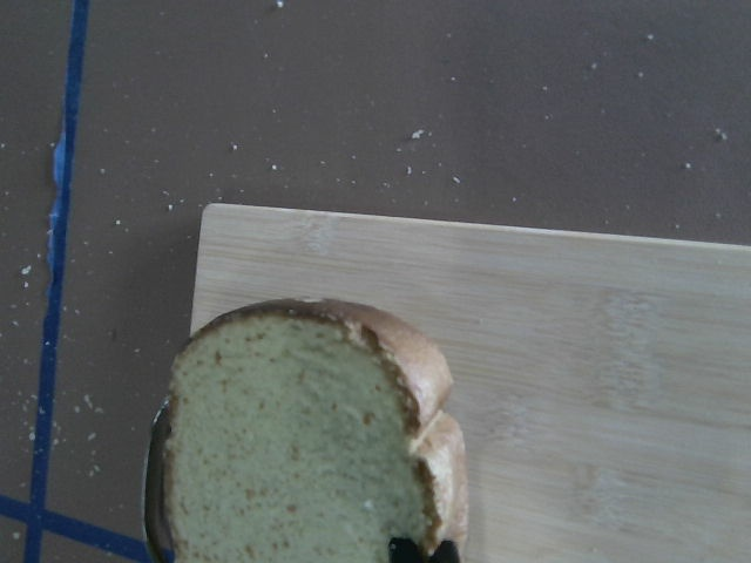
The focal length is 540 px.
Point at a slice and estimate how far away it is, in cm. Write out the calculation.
Position in the image: (313, 446)
Endpoints: (171, 431), (460, 431)
Span in the image = 460 - 171 = 289 px
Actual span ~ 8.3 cm
Depth = focal length * actual span / span in the image = 540 * 8.3 / 289 = 15.5 cm
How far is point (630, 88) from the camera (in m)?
0.188
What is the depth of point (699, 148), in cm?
18.1
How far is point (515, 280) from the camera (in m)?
0.184
